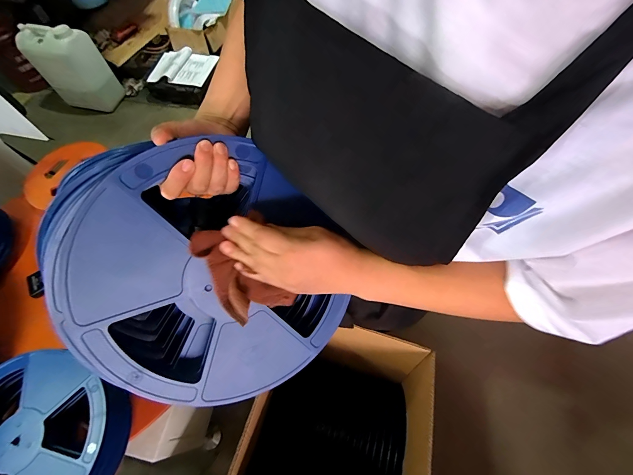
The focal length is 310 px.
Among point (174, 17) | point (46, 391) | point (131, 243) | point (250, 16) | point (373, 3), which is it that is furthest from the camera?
point (174, 17)

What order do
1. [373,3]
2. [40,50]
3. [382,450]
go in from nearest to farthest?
[373,3]
[382,450]
[40,50]

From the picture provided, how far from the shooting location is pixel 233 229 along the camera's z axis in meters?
0.342

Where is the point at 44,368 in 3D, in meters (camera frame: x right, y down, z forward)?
(-0.542, 0.262, 0.617)

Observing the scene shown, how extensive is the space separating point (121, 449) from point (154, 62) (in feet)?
6.570

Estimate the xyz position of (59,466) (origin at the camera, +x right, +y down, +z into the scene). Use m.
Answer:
(-0.447, 0.398, 0.537)

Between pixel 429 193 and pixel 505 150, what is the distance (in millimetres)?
57

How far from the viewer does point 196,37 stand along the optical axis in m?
1.660

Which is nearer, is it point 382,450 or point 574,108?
point 574,108

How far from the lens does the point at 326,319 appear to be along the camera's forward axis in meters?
0.430

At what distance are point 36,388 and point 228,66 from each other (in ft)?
2.304

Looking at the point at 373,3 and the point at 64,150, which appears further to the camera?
the point at 64,150

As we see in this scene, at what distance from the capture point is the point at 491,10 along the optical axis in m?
0.156

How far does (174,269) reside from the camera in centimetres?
34.4

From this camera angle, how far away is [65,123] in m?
1.610

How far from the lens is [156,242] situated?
0.334 m

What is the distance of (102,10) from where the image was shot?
180.3 cm

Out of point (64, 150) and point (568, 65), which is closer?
point (568, 65)

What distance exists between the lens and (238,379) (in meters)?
0.395

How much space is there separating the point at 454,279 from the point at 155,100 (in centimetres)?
200.3

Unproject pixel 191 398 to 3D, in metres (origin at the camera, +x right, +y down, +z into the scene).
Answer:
(-0.152, 0.196, 0.376)

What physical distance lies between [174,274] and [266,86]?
0.725ft

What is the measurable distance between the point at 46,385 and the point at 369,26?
80.8cm
